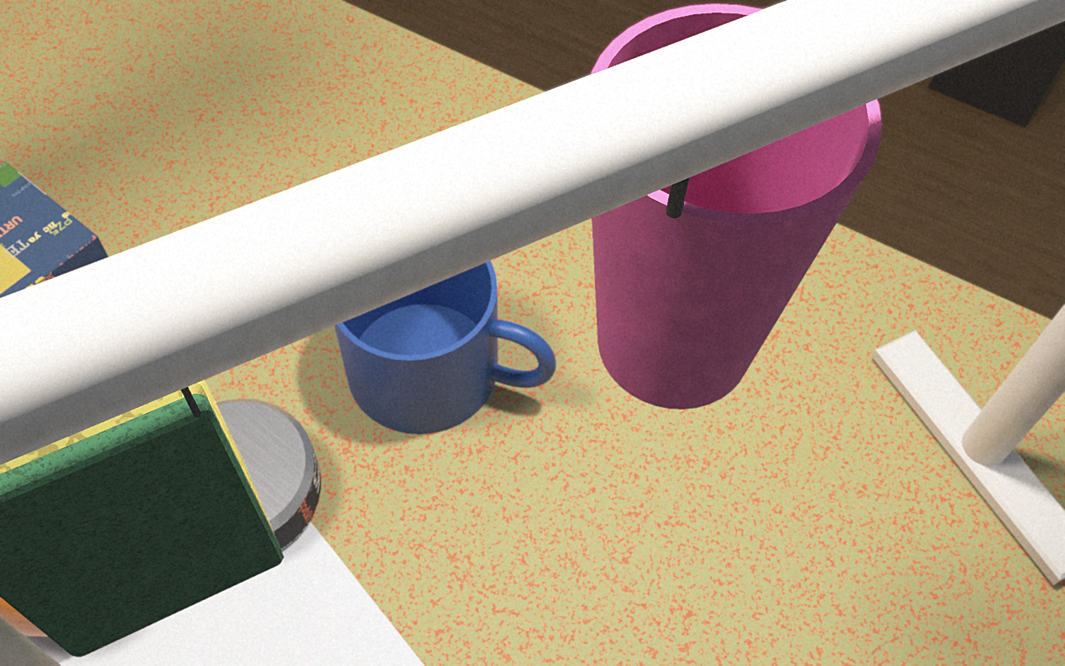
Measured from the camera, the sponge located at [130, 523] is twenty-four centimetres away.
The distance from the camera to pixel [329, 136] is seventy-six centimetres.
Pixel [467, 106] lies at roughly seventy-seven centimetres from the camera.
The mug located at [443, 374] lies at a distance from pixel [337, 255] of about forty centimetres.
In terms of distance to the camera, between pixel [1005, 474] and pixel [337, 255] the larger belongs to pixel [1005, 474].
